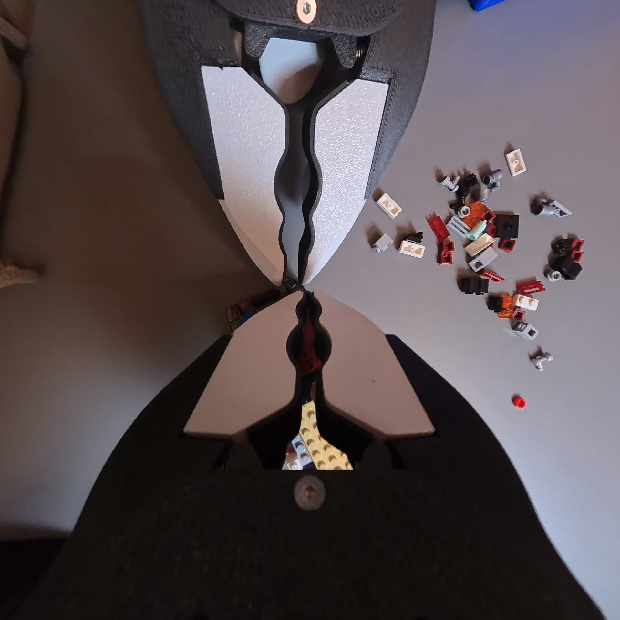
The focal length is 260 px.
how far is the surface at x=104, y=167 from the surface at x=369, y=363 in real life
20.1 cm

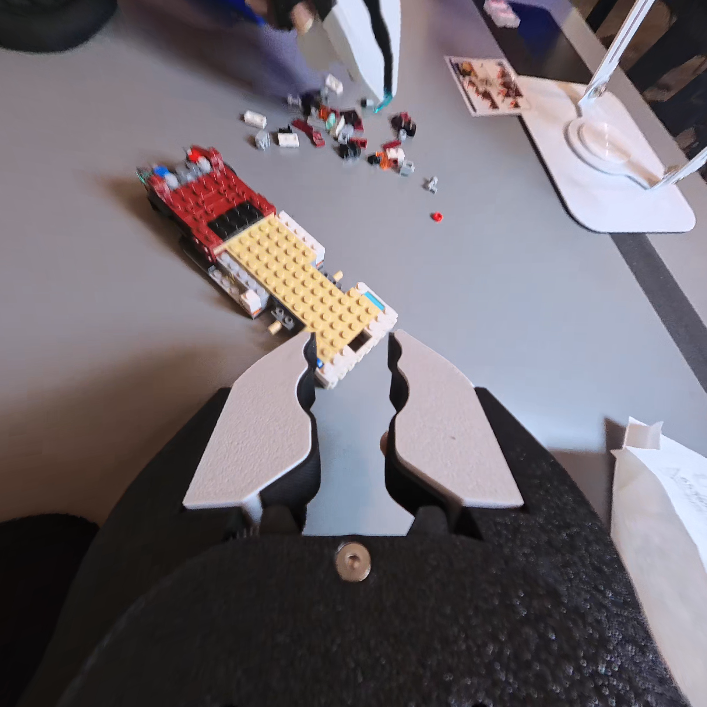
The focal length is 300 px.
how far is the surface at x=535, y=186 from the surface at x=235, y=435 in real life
35.7 cm

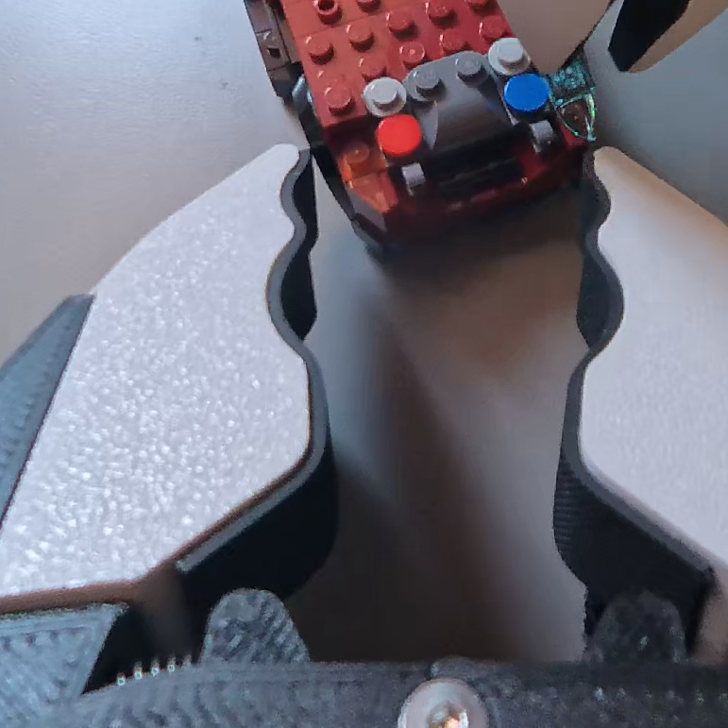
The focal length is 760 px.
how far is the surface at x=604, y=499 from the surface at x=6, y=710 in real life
4.9 cm

